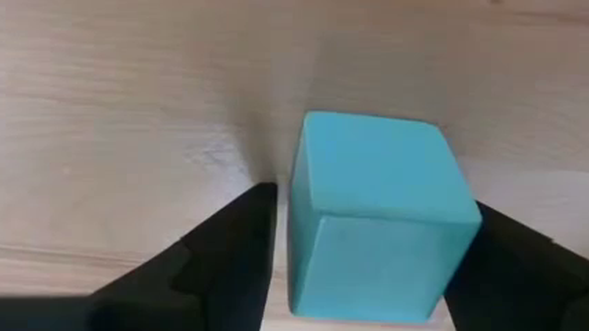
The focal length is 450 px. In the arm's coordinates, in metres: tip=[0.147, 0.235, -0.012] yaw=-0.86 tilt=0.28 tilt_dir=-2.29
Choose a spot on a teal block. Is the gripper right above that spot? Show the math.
Teal block: at (377, 207)
Spot straight below the gripper: (356, 196)
Gap right in the image ≈ 0.000 m
Gap up in the image ≈ 0.024 m (measured in the arm's xy plane; from this camera angle, the point appears below the landing spot)
Image right, in the arm's axes = (cos(yaw), sin(yaw)) = (cos(-0.86), sin(-0.86)) = (0.652, -0.758)
Image up, in the arm's axes = (-sin(yaw), cos(yaw)) = (0.758, 0.652)
Move = gap right × image right + gap up × image up = 0.000 × (0.652, -0.758) + 0.024 × (0.758, 0.652) = (0.018, 0.016) m
New position = tip + move = (0.147, 0.235) + (0.018, 0.016) = (0.165, 0.251) m
Length of the move = √(0.018² + 0.016²) = 0.024 m
Lined up (within 0.02 m)? 0.024 ≥ 0.02, so no
